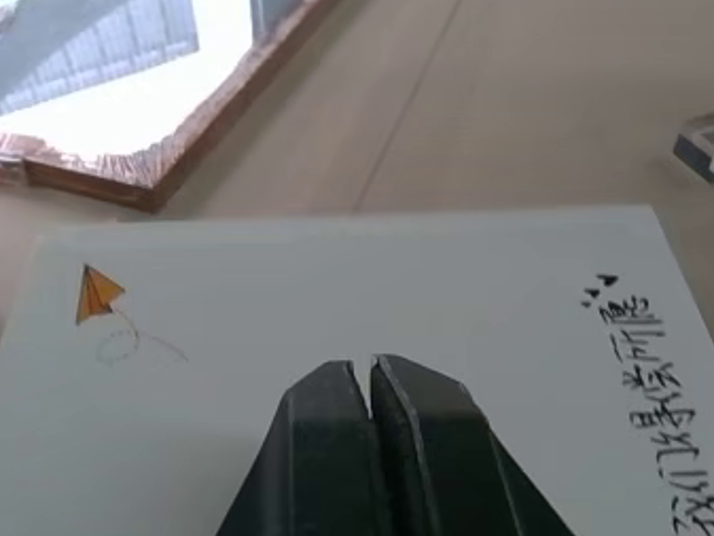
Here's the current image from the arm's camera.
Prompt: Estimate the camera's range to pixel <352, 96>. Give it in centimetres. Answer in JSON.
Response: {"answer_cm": 46.2}

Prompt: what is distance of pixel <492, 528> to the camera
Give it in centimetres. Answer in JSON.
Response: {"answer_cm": 6.5}

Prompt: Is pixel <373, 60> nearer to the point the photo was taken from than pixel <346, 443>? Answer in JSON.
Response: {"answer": false}

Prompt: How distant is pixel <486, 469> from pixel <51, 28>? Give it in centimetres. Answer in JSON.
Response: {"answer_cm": 50.1}

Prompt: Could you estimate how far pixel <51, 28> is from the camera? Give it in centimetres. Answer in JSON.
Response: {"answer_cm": 50.3}

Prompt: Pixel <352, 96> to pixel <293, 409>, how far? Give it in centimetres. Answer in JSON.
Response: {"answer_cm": 39.8}

